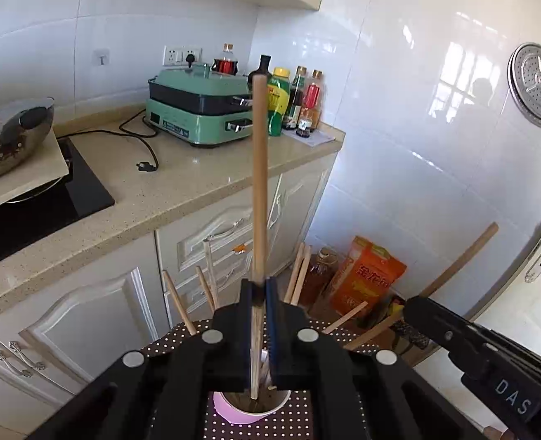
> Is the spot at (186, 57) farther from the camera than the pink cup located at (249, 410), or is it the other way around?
The spot at (186, 57).
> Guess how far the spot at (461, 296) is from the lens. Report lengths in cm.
87.9cm.
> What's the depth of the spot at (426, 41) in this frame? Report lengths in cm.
63.5cm.
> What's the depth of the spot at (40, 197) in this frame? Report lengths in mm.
377mm.
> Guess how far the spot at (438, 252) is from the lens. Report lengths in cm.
92.4cm.
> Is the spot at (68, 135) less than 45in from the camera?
Yes.
